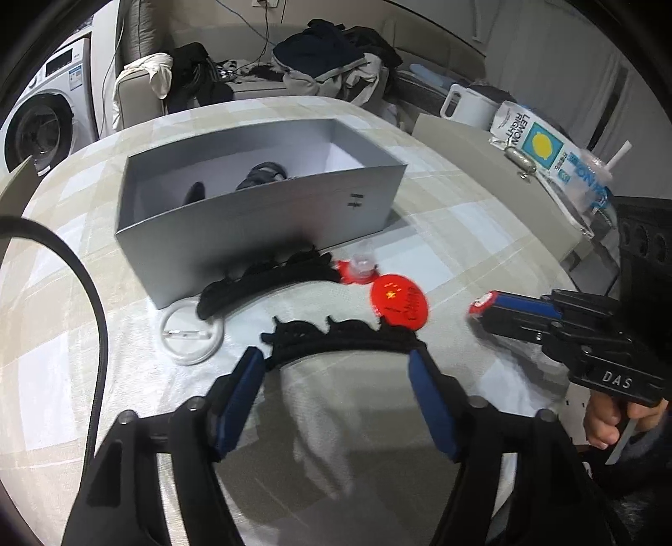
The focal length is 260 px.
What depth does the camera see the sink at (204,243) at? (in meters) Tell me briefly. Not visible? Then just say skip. skip
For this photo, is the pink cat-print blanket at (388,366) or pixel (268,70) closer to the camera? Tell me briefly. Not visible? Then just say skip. skip
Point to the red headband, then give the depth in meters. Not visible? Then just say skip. skip
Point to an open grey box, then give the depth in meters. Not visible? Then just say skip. (261,222), 0.134 m
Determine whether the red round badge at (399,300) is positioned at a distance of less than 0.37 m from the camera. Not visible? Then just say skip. Yes.
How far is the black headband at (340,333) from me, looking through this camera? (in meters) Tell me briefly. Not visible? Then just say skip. It's 0.143 m away.
